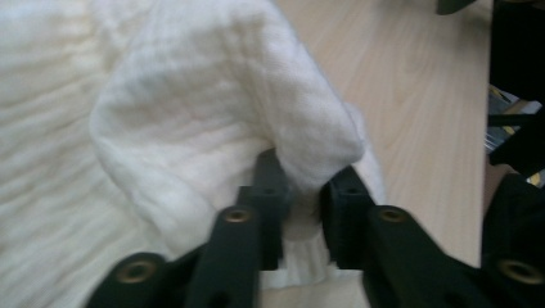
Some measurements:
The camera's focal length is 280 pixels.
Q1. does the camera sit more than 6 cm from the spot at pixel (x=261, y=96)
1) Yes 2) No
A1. 1)

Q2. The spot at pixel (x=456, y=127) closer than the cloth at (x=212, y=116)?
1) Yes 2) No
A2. 2)

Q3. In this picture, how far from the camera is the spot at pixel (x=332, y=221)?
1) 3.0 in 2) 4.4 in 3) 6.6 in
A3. 1)

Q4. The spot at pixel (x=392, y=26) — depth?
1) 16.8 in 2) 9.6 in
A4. 2)

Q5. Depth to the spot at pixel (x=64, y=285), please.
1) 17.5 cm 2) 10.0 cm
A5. 2)

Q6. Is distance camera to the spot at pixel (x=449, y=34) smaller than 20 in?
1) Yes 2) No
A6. 1)

